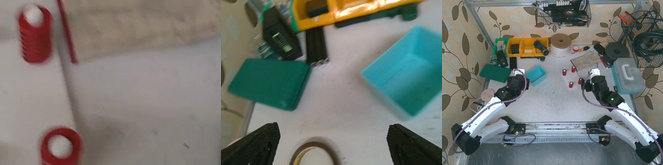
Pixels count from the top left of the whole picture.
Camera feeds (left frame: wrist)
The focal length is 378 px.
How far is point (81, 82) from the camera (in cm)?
36.5
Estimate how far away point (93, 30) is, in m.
0.380
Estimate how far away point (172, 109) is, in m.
0.357
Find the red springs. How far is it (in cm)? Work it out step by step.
Position in the image: (60, 158)
Edges: (42, 158), (79, 158)
Size in pixels = 79 - 42 = 37 px
Physical size ~ 2.5 cm
Depth = focal length * physical size / size in pixels = 378 * 2.5 / 37 = 25.5 cm
